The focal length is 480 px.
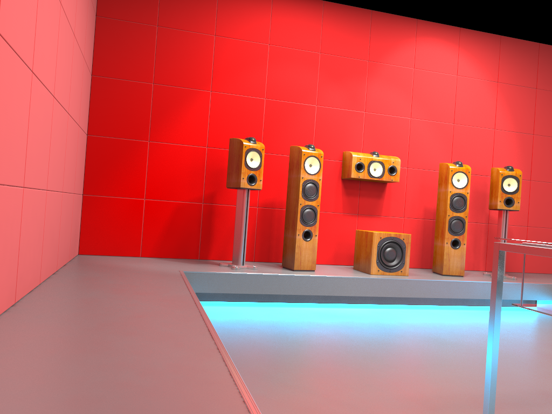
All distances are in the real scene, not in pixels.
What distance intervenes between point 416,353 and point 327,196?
2146mm

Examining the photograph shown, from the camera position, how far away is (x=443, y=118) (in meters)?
4.88

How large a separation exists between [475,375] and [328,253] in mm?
2333

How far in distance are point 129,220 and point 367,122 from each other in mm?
2411

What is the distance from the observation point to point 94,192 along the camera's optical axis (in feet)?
13.1

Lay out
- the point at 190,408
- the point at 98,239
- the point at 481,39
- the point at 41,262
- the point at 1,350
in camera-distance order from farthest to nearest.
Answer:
1. the point at 481,39
2. the point at 98,239
3. the point at 41,262
4. the point at 1,350
5. the point at 190,408

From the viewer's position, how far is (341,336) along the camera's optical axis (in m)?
2.89

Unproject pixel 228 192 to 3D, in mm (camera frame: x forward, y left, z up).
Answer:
(4305, 425, 133)

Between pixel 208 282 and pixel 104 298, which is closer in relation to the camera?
pixel 104 298

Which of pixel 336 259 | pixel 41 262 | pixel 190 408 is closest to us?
pixel 190 408

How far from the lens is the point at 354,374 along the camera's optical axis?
220 cm

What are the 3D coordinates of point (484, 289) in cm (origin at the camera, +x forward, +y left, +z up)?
(410, -179, -71)

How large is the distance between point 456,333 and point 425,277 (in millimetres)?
977

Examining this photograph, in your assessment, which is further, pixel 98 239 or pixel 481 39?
pixel 481 39

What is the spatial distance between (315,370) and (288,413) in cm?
52

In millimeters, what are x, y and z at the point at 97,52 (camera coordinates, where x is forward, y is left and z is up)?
(4000, 1491, 1297)

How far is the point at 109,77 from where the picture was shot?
159 inches

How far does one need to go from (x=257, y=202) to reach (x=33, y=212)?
2.33m

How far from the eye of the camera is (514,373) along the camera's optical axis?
2.38 m

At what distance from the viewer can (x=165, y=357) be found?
148 cm

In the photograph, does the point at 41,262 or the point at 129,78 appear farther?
the point at 129,78

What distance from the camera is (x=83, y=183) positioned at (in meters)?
3.97

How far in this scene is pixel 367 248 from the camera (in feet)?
13.4
